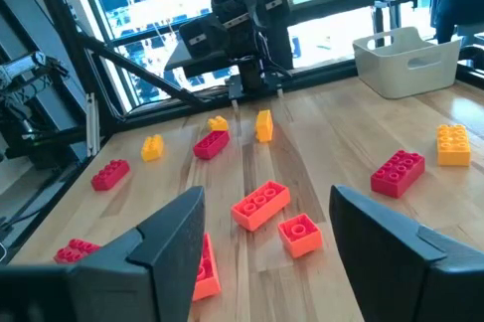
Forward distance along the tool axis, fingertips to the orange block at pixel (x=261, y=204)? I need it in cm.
21.8
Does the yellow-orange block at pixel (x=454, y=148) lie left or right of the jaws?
right
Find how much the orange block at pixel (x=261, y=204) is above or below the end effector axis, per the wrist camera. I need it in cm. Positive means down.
13.4
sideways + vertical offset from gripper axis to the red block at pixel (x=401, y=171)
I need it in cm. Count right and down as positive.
(16.7, 9.8)
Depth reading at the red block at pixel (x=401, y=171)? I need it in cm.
35.7
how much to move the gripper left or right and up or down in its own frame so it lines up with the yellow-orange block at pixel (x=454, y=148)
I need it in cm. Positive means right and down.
(23.7, 7.9)
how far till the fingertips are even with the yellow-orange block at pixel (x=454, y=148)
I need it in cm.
25.0
